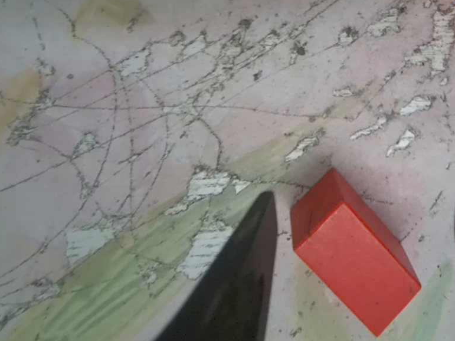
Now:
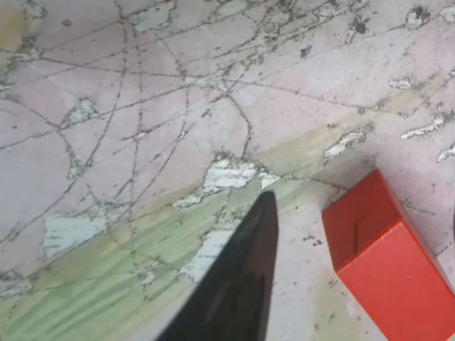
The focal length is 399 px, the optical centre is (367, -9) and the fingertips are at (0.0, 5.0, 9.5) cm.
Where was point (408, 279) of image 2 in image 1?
[371, 264]
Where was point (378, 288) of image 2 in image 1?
[345, 274]
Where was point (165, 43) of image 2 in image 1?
[145, 82]
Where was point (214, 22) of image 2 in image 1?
[181, 61]
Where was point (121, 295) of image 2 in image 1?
[131, 294]
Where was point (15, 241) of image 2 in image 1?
[44, 252]
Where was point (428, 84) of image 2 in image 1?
[367, 90]
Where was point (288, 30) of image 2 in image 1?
[241, 60]
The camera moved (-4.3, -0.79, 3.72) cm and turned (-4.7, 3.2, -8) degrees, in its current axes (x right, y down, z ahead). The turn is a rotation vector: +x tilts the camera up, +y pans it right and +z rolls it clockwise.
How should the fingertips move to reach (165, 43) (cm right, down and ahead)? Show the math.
In image 1: (145, 82)
Lens distortion: small
With the camera's turn undone = (145, 82) rotated by (4.7, -3.2, 8) degrees = (109, 17)
Shift in x = 109 − 165 = -56 px
Pixels from centre = 109 − 367 = -258 px
Depth = (focal length × move right − pixels from centre × move ahead) / shift = (399 × (-4.3) − (-258) × 3.72) / (-56) = (-1715.7 − (-959.76)) / (-56) = -755.94 / (-56) = 13.5 cm
Right of the camera = (x − centre x) × depth / focal length = (165 − 367) × 13.5 / 399 = -6.8 cm
Down from the camera = (y − centre y) × depth / focal length = (43 − (-9)) × 13.5 / 399 = 1.8 cm
From the fingertips = (right, down, depth) − fingertips = (-6.8, 1.8, 13.5) − (0.0, 5.0, 9.5) = (-6.8, -3.2, 4.0) cm
Between the fingers? no
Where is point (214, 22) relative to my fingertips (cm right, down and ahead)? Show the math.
In image 1: (181, 61)
Lens distortion: small
With the camera's turn undone = (181, 61) rotated by (4.7, -3.2, 8) degrees = (149, 1)
Shift in x = 149 − 214 = -65 px
Pixels from centre = 149 − 367 = -218 px
Depth = (focal length × move right − pixels from centre × move ahead) / shift = (399 × (-4.3) − (-218) × 3.72) / (-65) = (-1715.7 − (-810.96)) / (-65) = -904.74 / (-65) = 13.9 cm
Right of the camera = (x − centre x) × depth / focal length = (214 − 367) × 13.9 / 399 = -5.3 cm
Down from the camera = (y − centre y) × depth / focal length = (22 − (-9)) × 13.9 / 399 = 1.1 cm
From the fingertips = (right, down, depth) − fingertips = (-5.3, 1.1, 13.9) − (0.0, 5.0, 9.5) = (-5.3, -3.9, 4.4) cm
Between the fingers? no
